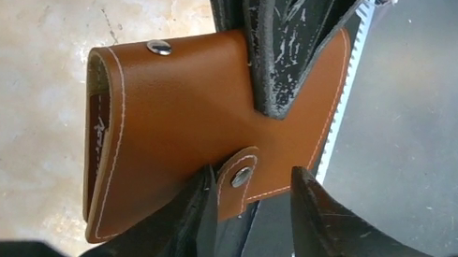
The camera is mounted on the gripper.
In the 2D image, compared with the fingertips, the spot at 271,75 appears higher.
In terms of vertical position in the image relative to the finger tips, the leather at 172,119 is further up.
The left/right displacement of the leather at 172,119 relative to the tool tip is 2.3 cm to the left.
